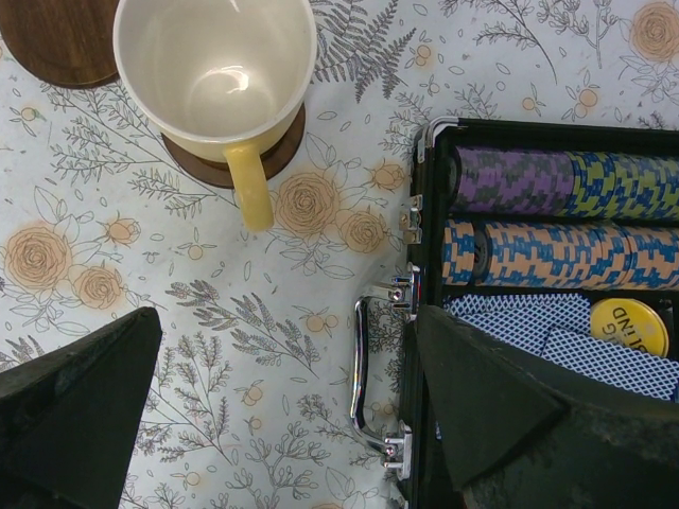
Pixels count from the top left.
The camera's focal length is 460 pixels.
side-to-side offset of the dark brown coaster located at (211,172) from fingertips 4.8 cm left.
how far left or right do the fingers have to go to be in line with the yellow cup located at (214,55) 4.3 cm left.
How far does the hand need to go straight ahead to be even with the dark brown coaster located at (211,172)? 14.1 cm.
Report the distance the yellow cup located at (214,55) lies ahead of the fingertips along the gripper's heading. 17.9 cm.
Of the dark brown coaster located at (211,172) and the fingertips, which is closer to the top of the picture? The dark brown coaster located at (211,172).
